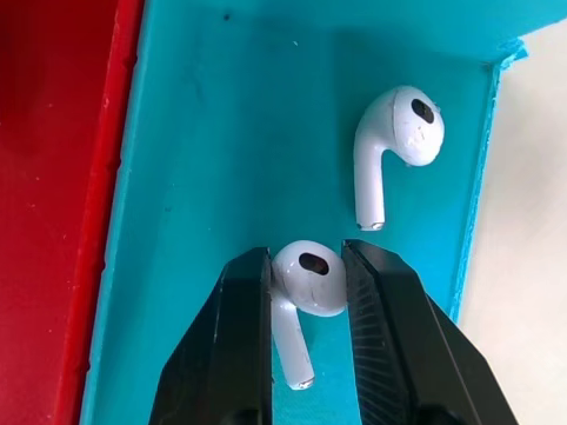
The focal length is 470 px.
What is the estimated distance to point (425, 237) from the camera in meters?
0.118

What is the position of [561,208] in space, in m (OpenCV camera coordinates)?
(0.072, -0.001, 0.120)

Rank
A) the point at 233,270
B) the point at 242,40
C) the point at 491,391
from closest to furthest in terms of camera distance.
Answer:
the point at 491,391, the point at 233,270, the point at 242,40

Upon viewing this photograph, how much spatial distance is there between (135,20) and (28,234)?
0.211 feet

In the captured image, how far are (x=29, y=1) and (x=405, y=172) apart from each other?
0.097m

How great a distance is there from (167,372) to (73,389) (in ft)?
0.101

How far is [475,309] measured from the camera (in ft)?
0.390

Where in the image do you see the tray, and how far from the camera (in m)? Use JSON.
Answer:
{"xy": [208, 151], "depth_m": 0.113}

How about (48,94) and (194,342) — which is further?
(48,94)

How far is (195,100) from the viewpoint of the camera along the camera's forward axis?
0.111 meters

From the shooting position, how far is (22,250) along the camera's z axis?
4.55 inches

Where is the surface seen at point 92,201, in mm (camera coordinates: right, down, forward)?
(-34, -2, 82)

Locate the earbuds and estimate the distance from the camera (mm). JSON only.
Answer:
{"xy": [304, 293], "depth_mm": 92}

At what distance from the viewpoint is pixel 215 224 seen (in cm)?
11.4

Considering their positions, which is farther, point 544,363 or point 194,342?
point 544,363

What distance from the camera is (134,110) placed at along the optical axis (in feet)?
0.267

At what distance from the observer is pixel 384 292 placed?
73 mm

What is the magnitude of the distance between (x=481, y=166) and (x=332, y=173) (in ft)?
0.125

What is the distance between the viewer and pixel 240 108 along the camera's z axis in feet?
0.370
